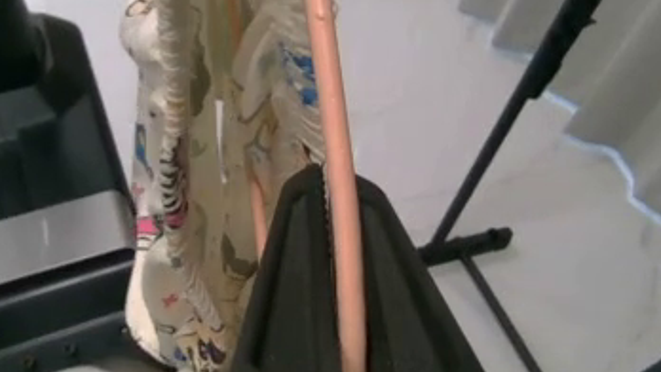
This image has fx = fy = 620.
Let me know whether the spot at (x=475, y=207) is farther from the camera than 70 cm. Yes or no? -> Yes
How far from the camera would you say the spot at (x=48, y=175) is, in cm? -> About 42 cm.
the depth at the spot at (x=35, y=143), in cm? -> 44 cm from the camera.
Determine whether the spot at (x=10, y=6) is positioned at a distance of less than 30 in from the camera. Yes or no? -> Yes
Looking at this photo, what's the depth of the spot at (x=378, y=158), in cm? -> 144 cm.
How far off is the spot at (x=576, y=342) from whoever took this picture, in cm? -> Approximately 123 cm.
